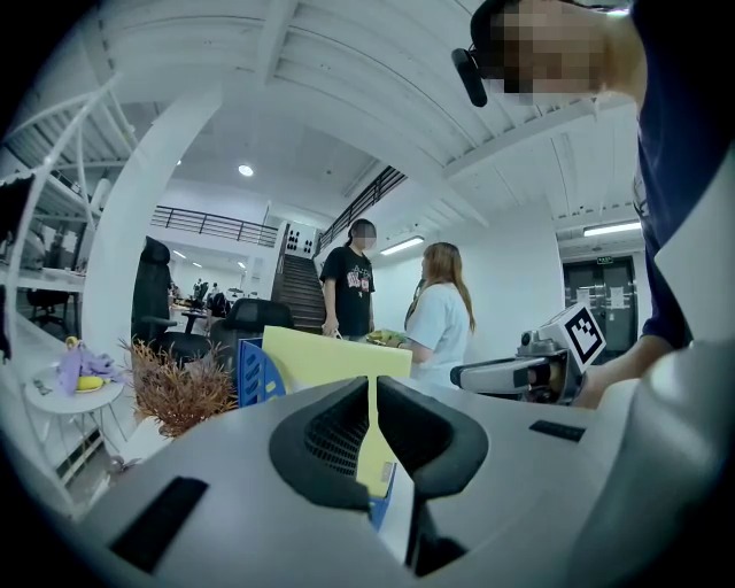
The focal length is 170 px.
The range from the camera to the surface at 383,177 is 303.3 centimeters.
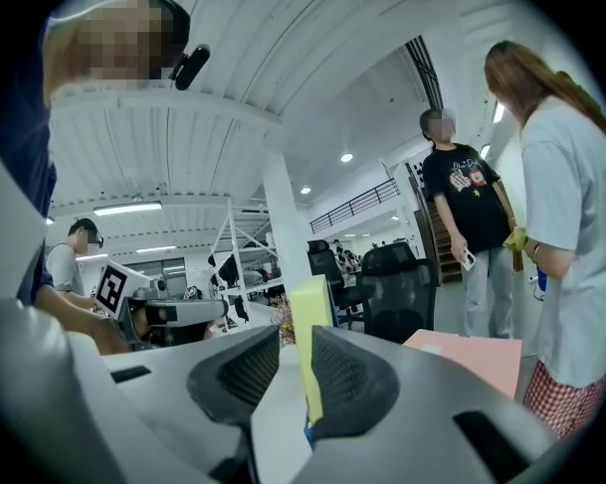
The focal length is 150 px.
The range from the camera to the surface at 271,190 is 164.8 centimeters.
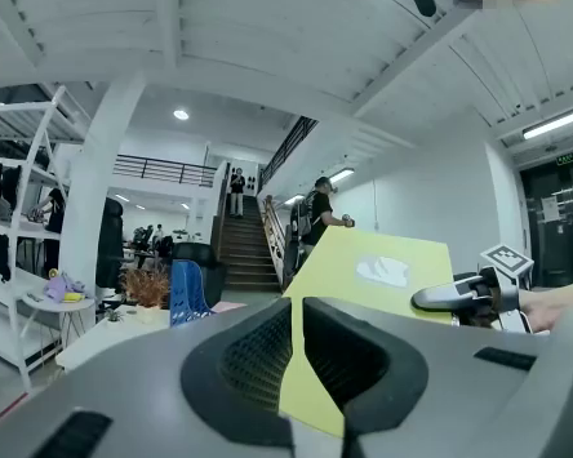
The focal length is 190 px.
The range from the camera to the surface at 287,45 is 125.5 centimeters.
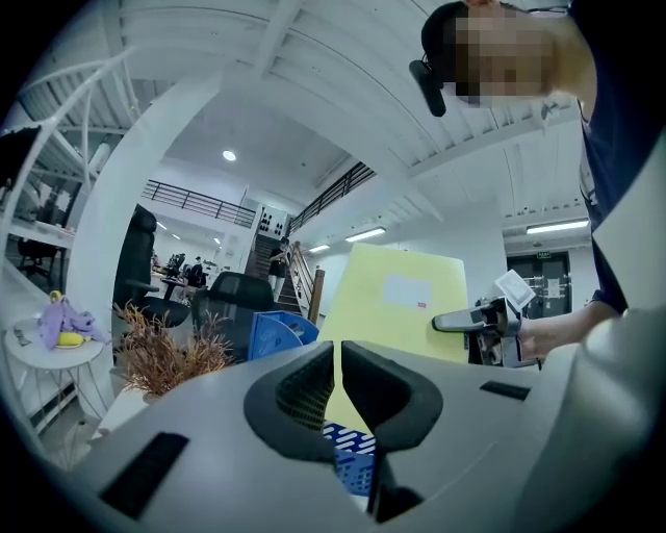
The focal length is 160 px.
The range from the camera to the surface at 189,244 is 457.6 centimeters.
